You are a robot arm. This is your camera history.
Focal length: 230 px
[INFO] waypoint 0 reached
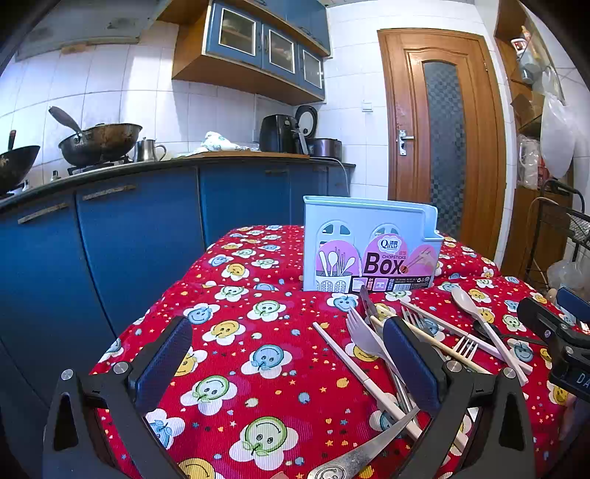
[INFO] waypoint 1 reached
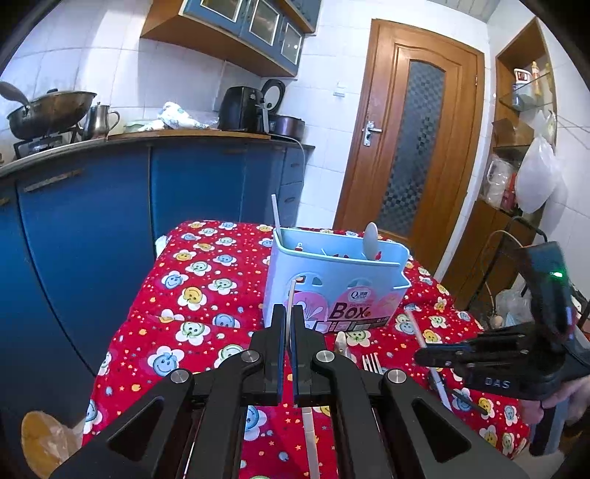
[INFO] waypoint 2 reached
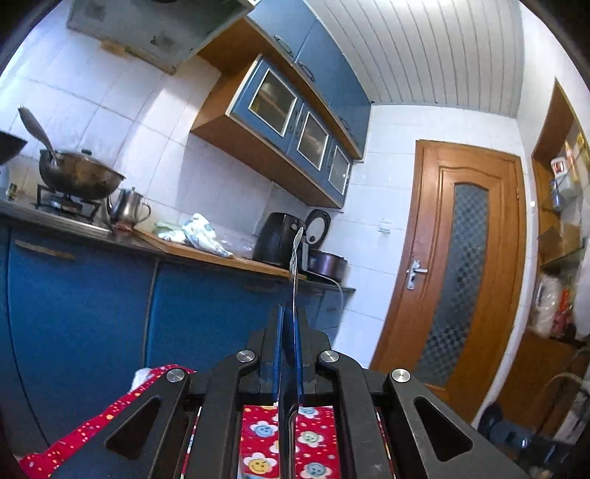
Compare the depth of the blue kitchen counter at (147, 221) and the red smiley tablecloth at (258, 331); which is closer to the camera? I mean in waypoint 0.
the red smiley tablecloth
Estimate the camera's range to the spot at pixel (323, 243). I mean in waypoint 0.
10.1 inches
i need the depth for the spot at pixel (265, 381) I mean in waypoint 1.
2.8 inches
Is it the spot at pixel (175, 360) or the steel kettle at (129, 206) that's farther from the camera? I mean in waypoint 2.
the steel kettle at (129, 206)
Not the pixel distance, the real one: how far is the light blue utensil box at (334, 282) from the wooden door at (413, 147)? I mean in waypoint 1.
56.7 inches
